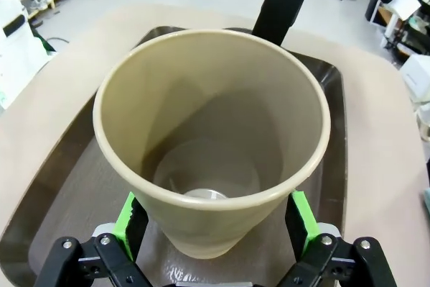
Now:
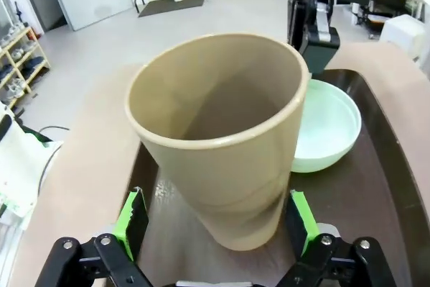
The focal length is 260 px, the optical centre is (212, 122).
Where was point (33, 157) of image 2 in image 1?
[33, 59]
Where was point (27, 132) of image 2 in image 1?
[36, 36]
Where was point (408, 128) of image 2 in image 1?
[367, 136]
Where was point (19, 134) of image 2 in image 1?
[27, 35]
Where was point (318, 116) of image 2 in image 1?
hidden
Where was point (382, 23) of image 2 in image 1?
[408, 55]
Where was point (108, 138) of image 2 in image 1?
[99, 55]
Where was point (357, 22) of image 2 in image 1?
[385, 46]
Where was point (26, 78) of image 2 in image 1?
out of view
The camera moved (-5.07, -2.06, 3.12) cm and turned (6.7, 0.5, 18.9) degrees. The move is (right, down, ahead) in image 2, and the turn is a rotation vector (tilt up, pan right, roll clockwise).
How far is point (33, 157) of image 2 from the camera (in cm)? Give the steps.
Match in image 1: (33, 59)
Lens distortion: too large to triangulate
Estimated depth: about 43.5 cm
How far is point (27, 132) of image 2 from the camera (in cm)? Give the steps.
Match in image 1: (36, 36)
Lens distortion: too large to triangulate
Estimated depth: about 47.5 cm
